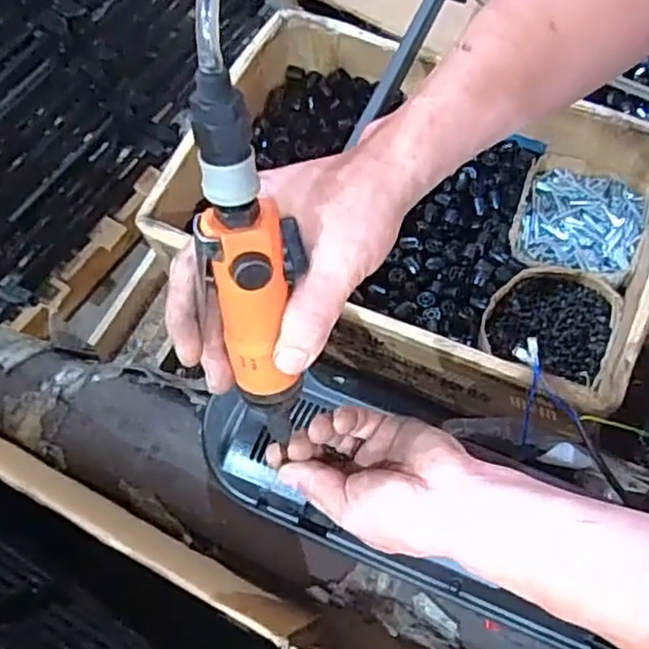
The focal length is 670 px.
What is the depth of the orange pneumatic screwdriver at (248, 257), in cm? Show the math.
Edge pixels: (196, 79), (291, 425)
True span parallel to the image plane ≈ 18.4 cm
Apparent span = √((291 − 196)² + (425 − 79)²) = 359 px
Distance from the camera = focal length × true span / apparent span = 670 × 18.4 / 359 = 34.3 cm
